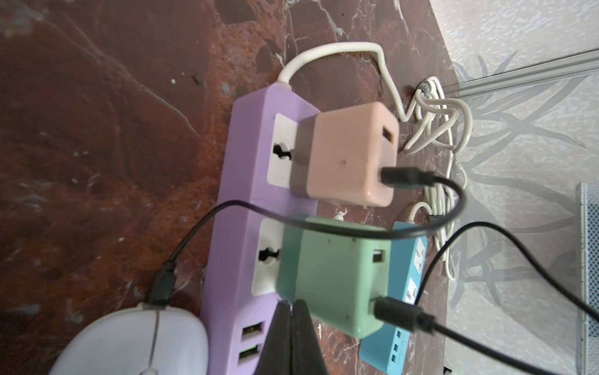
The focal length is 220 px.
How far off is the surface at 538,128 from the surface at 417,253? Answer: ~57.6 centimetres
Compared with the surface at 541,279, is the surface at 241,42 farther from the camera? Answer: No
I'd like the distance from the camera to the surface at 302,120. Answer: ~11.8 centimetres
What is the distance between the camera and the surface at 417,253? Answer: ~28.0 centimetres
